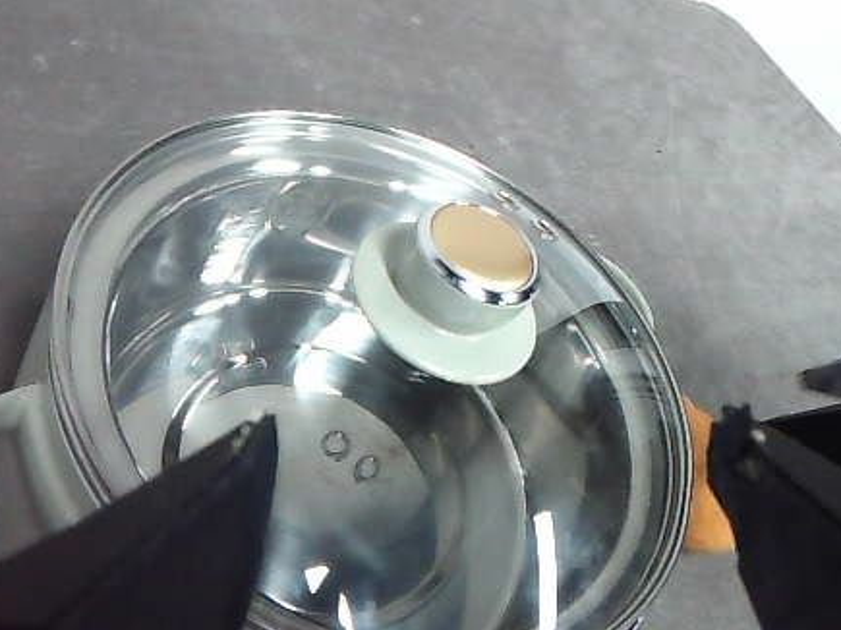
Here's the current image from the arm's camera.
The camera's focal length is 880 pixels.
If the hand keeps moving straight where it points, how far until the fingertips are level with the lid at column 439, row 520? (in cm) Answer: 22.3 centimeters
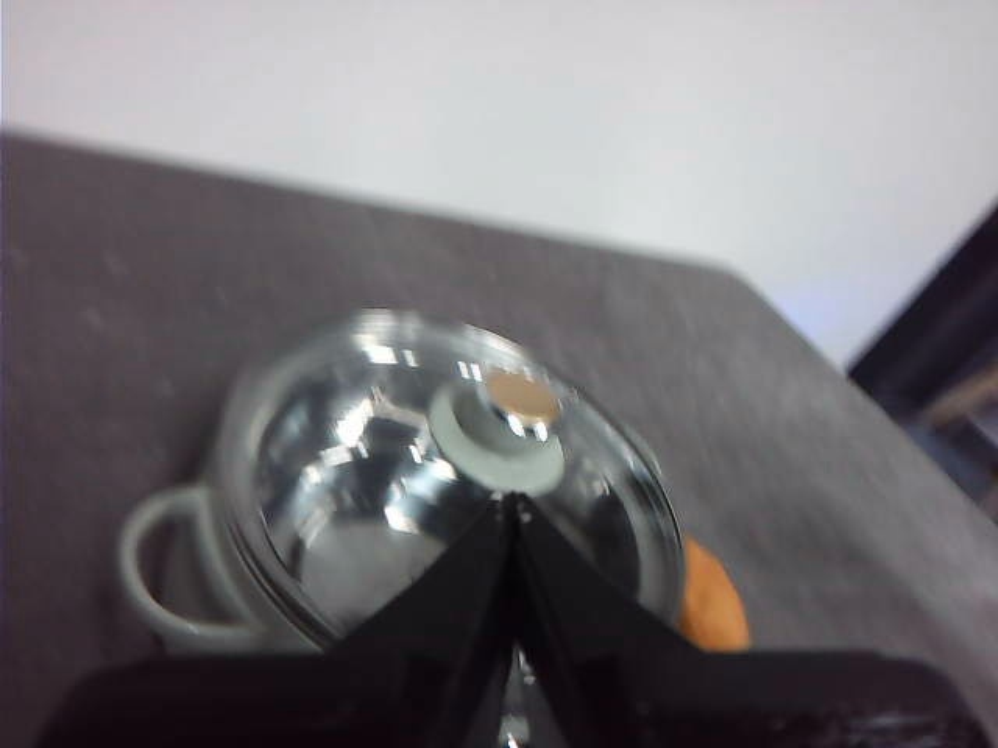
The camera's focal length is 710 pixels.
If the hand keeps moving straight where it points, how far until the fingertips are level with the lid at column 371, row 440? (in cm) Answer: 26.1 centimeters
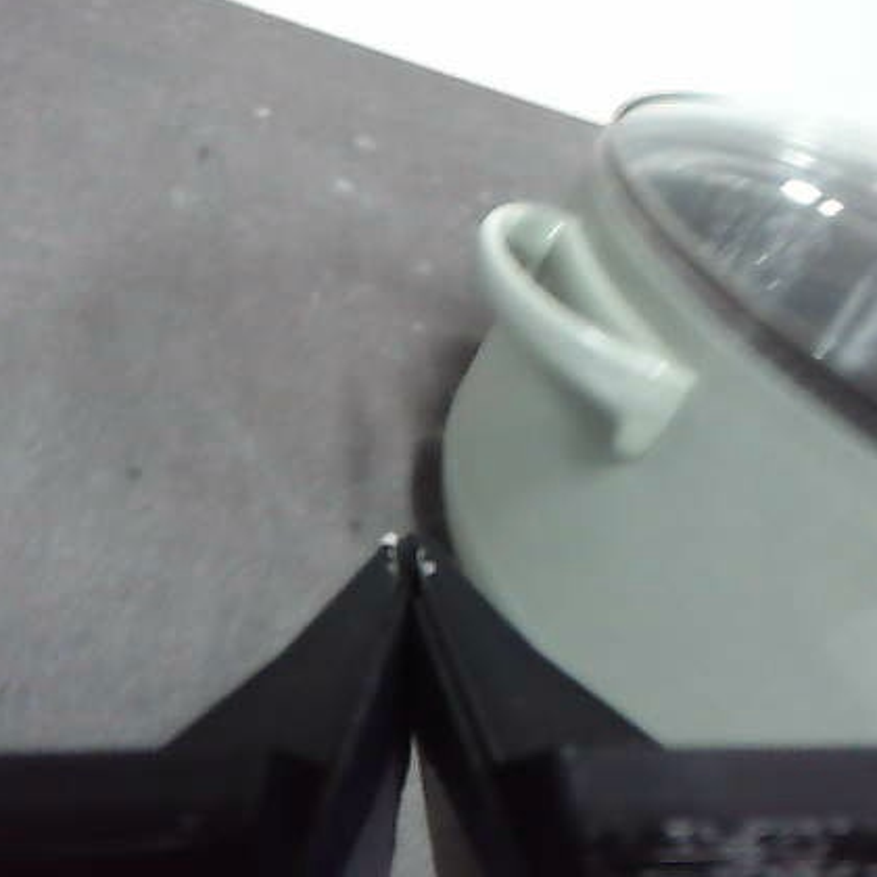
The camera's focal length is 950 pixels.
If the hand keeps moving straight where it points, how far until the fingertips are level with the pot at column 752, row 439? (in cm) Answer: 6.9 centimeters
